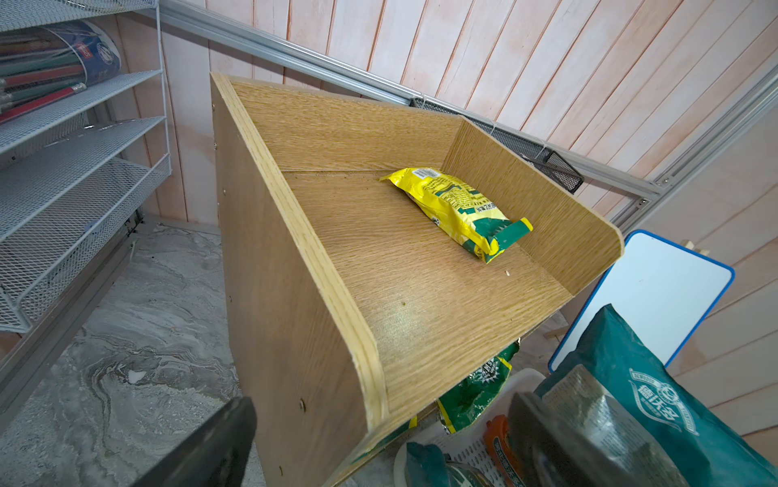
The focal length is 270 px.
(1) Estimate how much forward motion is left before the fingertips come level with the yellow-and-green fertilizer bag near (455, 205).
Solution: About 8.2 in
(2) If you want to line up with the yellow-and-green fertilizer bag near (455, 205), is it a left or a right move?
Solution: Right
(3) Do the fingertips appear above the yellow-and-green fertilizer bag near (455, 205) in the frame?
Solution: No
